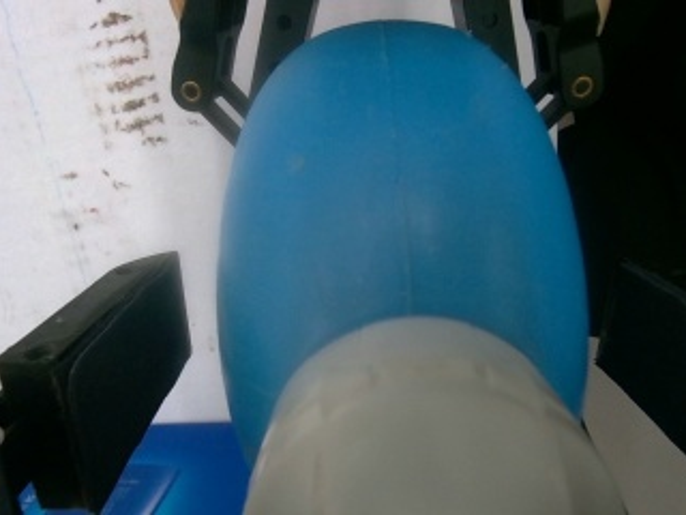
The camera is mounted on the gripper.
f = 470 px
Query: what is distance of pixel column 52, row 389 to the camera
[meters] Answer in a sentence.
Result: From the viewpoint of this photo, pixel column 52, row 389 is 0.062 metres away.
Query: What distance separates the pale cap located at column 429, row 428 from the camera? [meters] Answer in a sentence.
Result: The camera is separated from the pale cap located at column 429, row 428 by 0.052 metres.
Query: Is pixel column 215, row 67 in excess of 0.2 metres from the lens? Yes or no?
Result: No.
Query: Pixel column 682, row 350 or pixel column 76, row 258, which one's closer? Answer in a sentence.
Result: Looking at pixel column 76, row 258 and pixel column 682, row 350, what sits nearer the lens is pixel column 682, row 350.
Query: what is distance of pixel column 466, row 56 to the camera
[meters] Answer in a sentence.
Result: As far as I can tell, pixel column 466, row 56 is 0.082 metres from the camera.
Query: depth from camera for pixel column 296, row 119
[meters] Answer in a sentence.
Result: The estimated depth of pixel column 296, row 119 from the camera is 0.079 metres.
